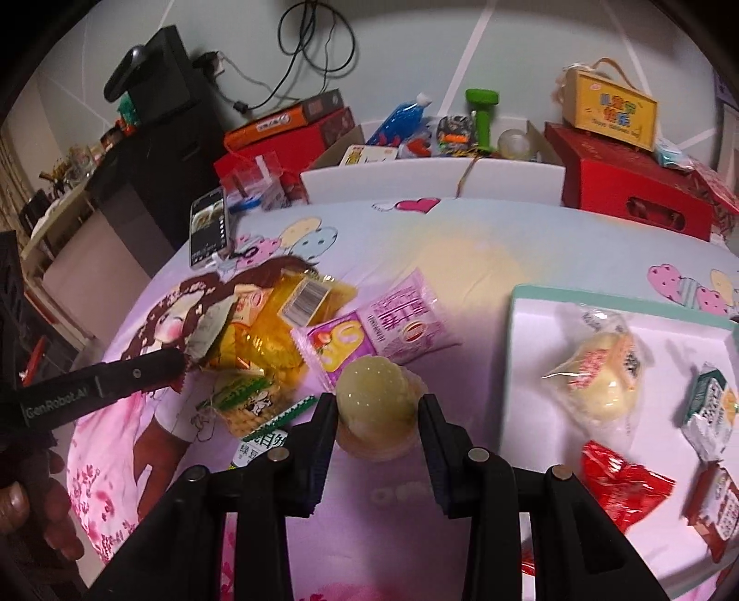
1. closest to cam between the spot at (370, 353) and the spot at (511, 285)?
spot at (370, 353)
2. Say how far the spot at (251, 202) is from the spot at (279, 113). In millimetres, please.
203
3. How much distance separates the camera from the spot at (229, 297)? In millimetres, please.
237
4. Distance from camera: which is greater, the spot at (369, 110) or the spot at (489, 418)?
spot at (369, 110)
